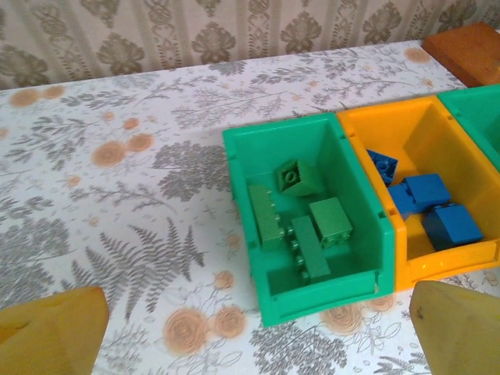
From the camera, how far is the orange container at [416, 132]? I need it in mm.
about 362 millimetres
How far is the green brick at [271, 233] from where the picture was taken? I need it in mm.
about 295 millimetres
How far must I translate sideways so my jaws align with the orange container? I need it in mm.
193 millimetres to the right
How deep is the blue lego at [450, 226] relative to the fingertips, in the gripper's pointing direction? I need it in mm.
about 182 millimetres
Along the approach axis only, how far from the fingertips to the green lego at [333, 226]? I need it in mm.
about 183 millimetres
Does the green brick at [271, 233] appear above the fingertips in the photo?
yes
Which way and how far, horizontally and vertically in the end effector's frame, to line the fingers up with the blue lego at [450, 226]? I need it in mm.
192 millimetres to the right and 92 millimetres down
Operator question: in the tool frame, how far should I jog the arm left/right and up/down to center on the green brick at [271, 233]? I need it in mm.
16 millimetres to the right and 97 millimetres down
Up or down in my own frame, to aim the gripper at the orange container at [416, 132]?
down
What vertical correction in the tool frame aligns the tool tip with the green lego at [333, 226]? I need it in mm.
93 millimetres down
